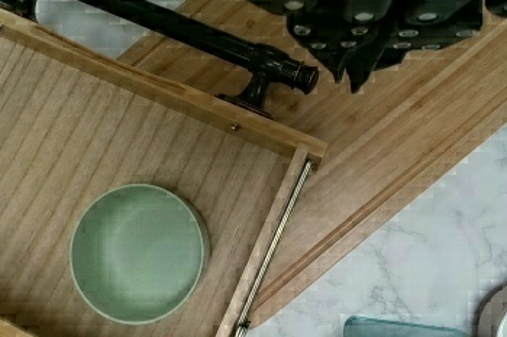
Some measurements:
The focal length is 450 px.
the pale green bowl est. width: 11.6cm
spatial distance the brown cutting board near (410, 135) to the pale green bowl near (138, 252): 27.9cm
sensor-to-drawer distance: 44.2cm
